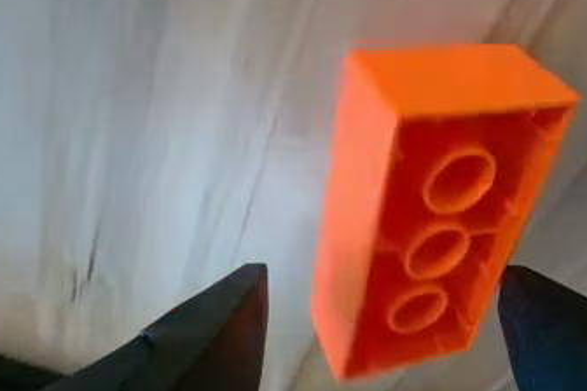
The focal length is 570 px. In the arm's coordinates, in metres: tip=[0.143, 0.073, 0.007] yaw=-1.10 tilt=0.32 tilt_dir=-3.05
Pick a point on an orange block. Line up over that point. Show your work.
Orange block: at (435, 208)
Going straight down, the gripper lands at: (395, 294)
Offset right in the picture ≈ 0.005 m
Offset up in the picture ≈ 0.028 m
Picture right, in the arm's axes = (cos(yaw), sin(yaw)) = (cos(-1.10), sin(-1.10)) = (0.454, -0.891)
Picture up, in the arm's axes = (-sin(yaw), cos(yaw)) = (0.891, 0.454)
Move = offset right × picture right + offset up × picture up = 0.005 × (0.454, -0.891) + 0.028 × (0.891, 0.454) = (0.027, 0.008) m
Target = tip + move = (0.143, 0.073) + (0.027, 0.008) = (0.170, 0.081) m
Length of the move = √(0.027² + 0.008²) = 0.028 m
Lined up already (within 0.02 m)? 0.028 ≥ 0.02, so no
